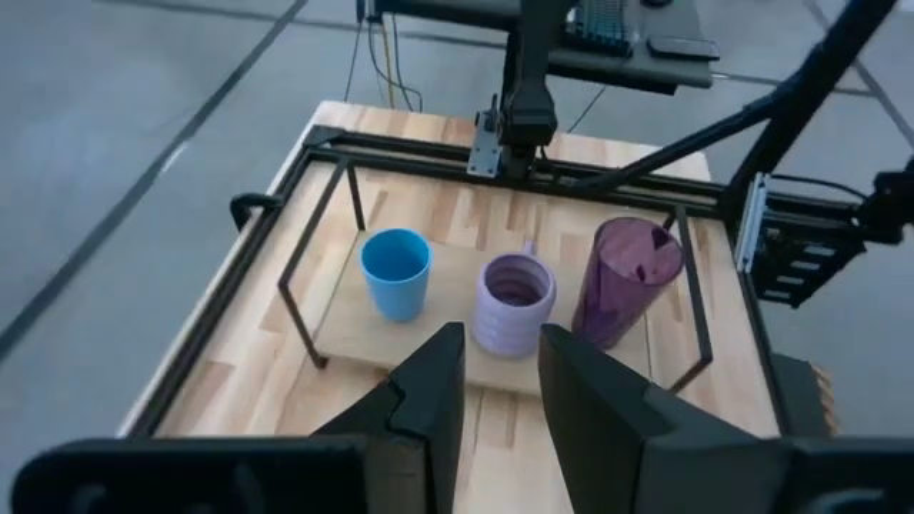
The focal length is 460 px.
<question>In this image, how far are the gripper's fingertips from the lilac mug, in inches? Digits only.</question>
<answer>17.6</answer>
